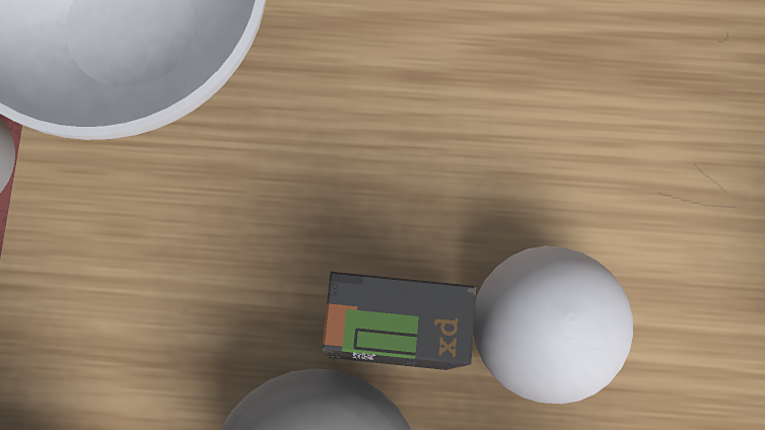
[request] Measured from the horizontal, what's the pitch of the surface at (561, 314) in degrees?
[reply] 9°
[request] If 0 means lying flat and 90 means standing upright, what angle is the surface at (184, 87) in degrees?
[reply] 44°
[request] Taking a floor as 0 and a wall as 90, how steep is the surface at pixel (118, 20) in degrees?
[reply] 0°
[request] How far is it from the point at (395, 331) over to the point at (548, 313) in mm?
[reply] 55 mm
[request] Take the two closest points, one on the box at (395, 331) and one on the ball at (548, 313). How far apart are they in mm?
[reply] 6 mm
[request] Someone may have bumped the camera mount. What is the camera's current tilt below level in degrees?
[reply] 78°
